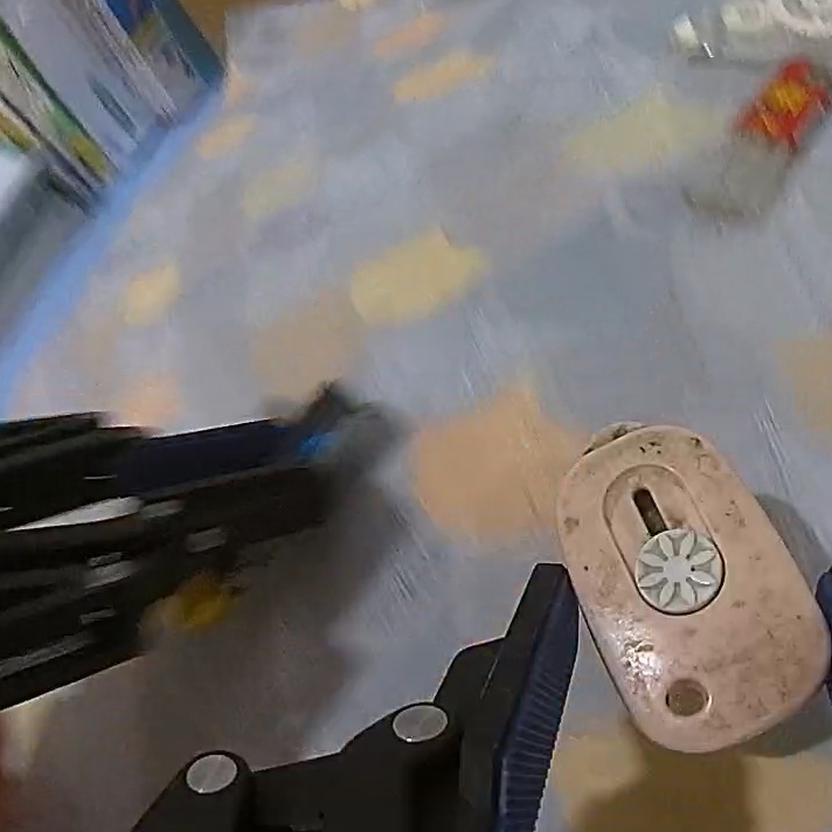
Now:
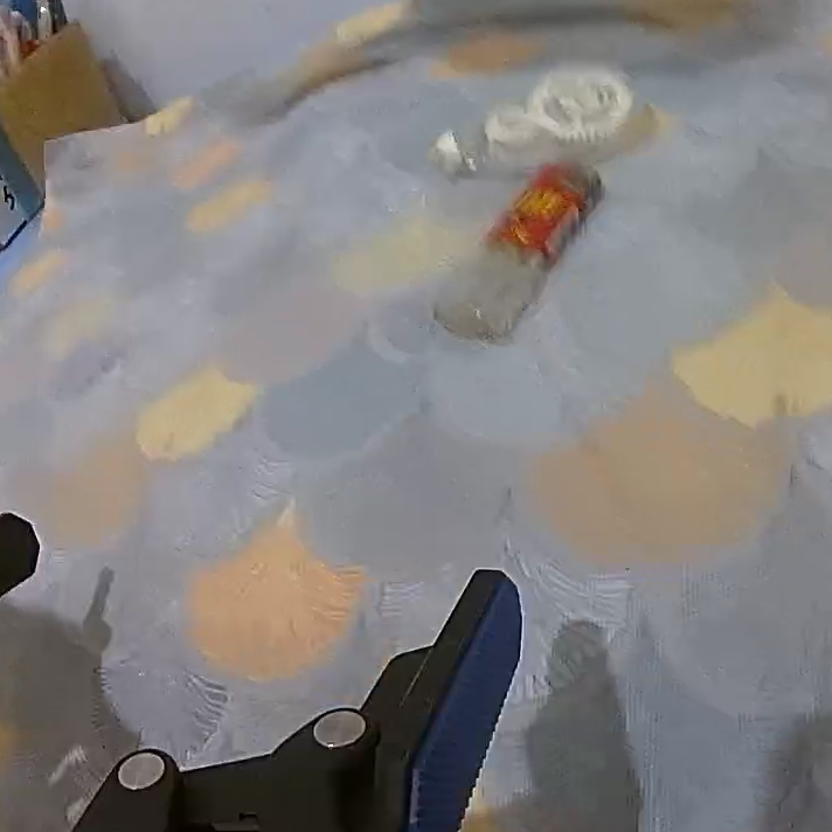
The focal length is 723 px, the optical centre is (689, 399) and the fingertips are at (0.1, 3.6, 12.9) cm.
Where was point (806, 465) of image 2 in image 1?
out of view
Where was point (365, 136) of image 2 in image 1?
[590, 15]
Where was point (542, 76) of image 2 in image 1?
out of view
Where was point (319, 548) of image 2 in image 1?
[557, 413]
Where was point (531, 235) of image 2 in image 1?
[778, 125]
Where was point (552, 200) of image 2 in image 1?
[797, 93]
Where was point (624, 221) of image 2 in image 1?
out of view
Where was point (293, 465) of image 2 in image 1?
[528, 332]
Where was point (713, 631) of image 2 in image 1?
out of view
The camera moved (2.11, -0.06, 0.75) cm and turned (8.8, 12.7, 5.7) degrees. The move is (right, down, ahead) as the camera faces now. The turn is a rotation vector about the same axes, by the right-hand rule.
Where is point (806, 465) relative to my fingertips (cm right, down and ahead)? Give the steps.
In image 1: out of view, so can't triangulate
Estimated depth ≈ 15.7 cm
Right of the camera = (x - centre x) · depth / focal length = (806 - 689) · 15.7 / 723 = 2.5 cm
Down from the camera = (y - centre y) · depth / focal length = (465 - 399) · 15.7 / 723 = 1.4 cm
From the fingertips = (right, down, depth) - fingertips = (2.5, 1.4, 15.7) - (0.1, 3.6, 12.9) = (2.4, -2.2, 2.8) cm
If I closed now, would that point be between the fingertips? no
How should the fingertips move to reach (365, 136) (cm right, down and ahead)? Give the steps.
In image 1: (590, 15)
Lens distortion: too large to triangulate
Estimated depth ≈ 27.5 cm
Right of the camera ≈ -14.0 cm
Down from the camera ≈ -11.4 cm
From the fingertips = (right, down, depth) - fingertips = (-14.0, -11.4, 27.5) - (0.1, 3.6, 12.9) = (-14.1, -15.0, 14.6) cm
If I closed now, would that point be between the fingertips? no
